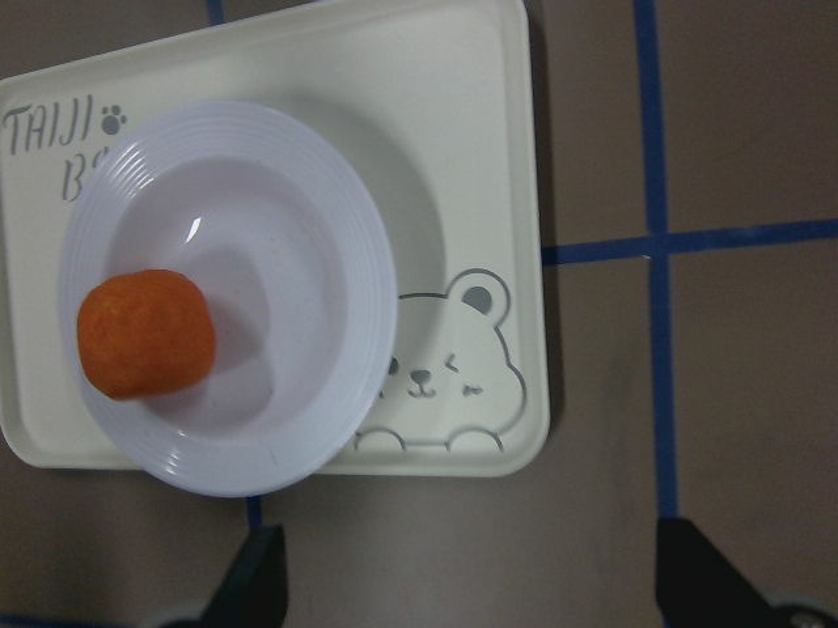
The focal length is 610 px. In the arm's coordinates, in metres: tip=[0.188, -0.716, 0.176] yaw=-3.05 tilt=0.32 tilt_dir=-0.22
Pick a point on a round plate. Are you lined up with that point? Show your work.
Round plate: at (228, 195)
Spot straight below the gripper: (542, 425)
Gap right in the picture ≈ -0.183 m
Gap up in the picture ≈ 0.132 m
Picture right, in the arm's axes = (cos(yaw), sin(yaw)) = (cos(-3.05), sin(-3.05)) = (-0.996, -0.091)
Picture up, in the arm's axes = (-sin(yaw), cos(yaw)) = (0.091, -0.996)
Move = gap right × picture right + gap up × picture up = -0.183 × (-0.996, -0.091) + 0.132 × (0.091, -0.996) = (0.194, -0.115) m
Goal = tip + move = (0.188, -0.716) + (0.194, -0.115) = (0.382, -0.831) m
Length of the move = √(0.194² + (-0.115)²) = 0.226 m
Lined up (within 0.02 m)? 0.226 ≥ 0.02, so no
